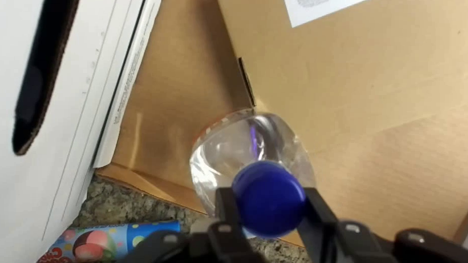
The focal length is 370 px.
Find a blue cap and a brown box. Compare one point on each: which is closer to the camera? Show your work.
Blue cap: at (268, 189), depth ≈ 14.4 cm
Brown box: at (390, 80), depth ≈ 31.9 cm
Depths: 14.4 < 31.9
Closer to the camera: blue cap
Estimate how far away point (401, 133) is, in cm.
37.9
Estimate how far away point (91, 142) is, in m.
0.303
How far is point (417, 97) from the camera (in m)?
0.321
